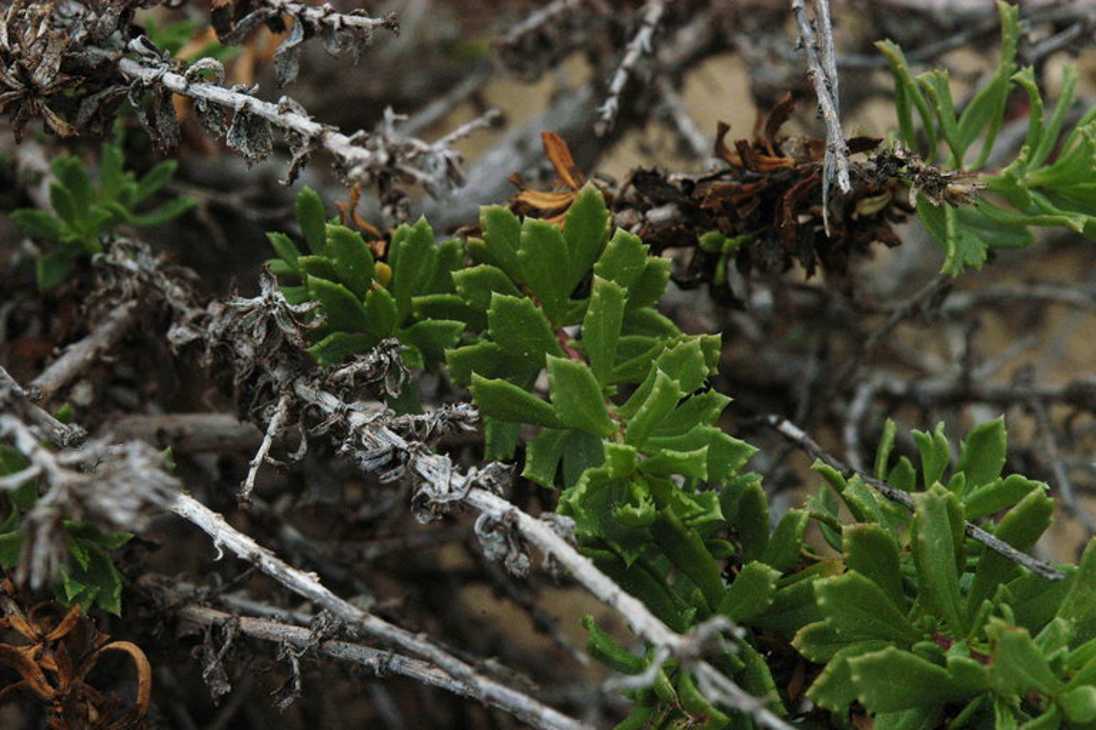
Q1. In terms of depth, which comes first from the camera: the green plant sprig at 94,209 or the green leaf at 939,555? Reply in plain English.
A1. For the green plant sprig at 94,209 versus the green leaf at 939,555, closer to the camera is the green leaf.

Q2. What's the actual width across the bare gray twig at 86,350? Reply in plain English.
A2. From the image, the width of the bare gray twig at 86,350 is estimated at 0.6 cm.

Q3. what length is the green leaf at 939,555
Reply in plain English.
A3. The estimate for the length of the green leaf at 939,555 is 2.4 cm.

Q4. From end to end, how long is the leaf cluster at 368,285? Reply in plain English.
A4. Physically, the leaf cluster at 368,285 is about 3.9 cm in length.

